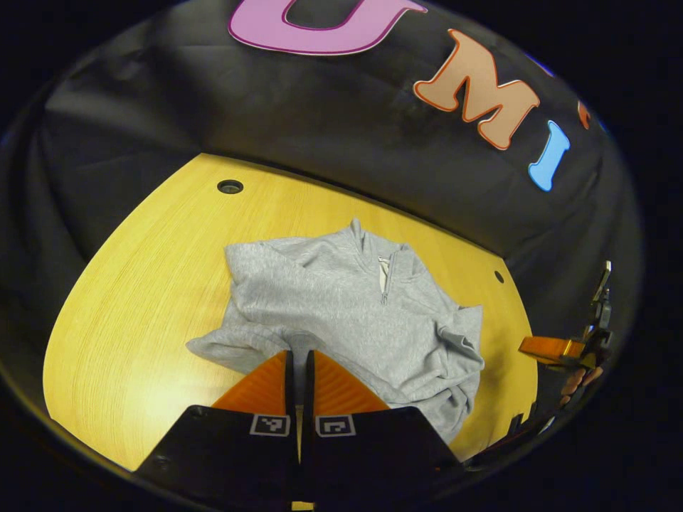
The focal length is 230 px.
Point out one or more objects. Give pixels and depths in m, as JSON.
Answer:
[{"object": "short zip", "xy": [388, 278], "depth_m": 0.367}, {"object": "grey fleece quarter-zip pullover", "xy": [346, 306], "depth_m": 0.301}, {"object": "yellow wood-grain tabletop", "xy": [146, 298], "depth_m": 0.197}]

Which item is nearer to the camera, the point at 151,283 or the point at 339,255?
the point at 151,283

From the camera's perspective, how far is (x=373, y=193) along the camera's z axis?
1.720 feet

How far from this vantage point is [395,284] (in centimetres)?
36.8

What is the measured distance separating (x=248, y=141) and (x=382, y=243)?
0.36 metres

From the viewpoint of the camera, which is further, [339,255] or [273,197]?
[273,197]

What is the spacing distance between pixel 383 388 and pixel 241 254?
0.26 m

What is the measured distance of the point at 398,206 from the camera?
56.4 cm

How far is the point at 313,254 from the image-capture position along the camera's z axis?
329 mm

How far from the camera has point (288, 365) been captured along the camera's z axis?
4.63 inches

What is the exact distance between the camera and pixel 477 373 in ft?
0.89

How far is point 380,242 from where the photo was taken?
426 mm

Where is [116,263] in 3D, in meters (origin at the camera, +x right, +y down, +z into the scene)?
(-0.305, 0.010, 0.197)

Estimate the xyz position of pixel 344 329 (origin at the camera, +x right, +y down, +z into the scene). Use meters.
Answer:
(0.006, 0.107, 0.279)

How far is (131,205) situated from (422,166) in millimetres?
618

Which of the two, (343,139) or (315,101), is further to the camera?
(343,139)

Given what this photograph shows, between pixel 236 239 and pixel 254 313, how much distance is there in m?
0.15

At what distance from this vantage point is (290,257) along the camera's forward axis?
310 mm
